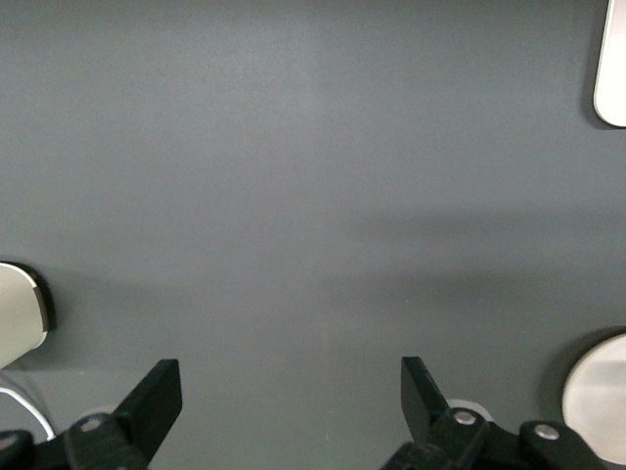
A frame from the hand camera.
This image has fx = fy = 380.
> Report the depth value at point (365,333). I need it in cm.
51.6 cm.
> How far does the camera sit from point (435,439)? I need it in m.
0.096 m.
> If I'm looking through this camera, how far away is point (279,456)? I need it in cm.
58.6 cm.
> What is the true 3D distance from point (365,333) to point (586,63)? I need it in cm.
40.5 cm.
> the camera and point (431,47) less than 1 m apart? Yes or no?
Yes.
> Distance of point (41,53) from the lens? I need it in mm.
461 mm.
